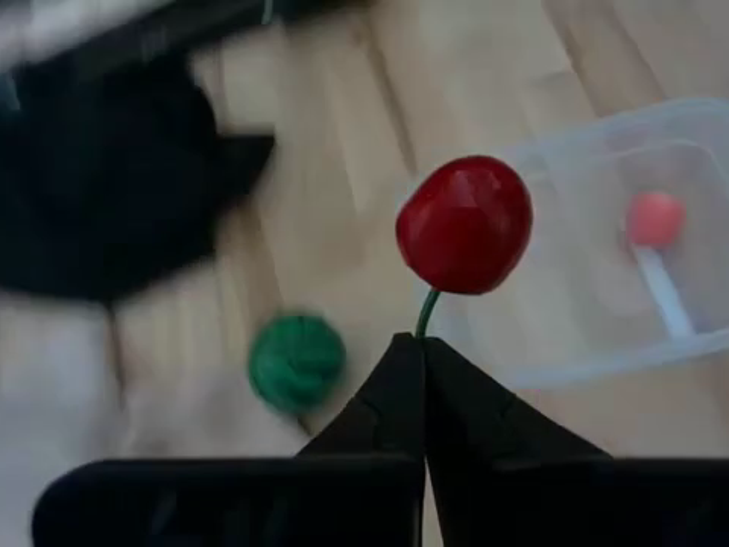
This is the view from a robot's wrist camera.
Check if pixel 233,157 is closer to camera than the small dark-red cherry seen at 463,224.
no
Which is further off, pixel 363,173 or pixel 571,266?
pixel 363,173
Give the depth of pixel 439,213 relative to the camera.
10.2 cm
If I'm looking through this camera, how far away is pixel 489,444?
6.1 cm
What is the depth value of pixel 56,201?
43.1 cm
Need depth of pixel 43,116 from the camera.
46.5 cm
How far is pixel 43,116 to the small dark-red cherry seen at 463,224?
50.6 cm
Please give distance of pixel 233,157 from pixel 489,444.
39.0 cm
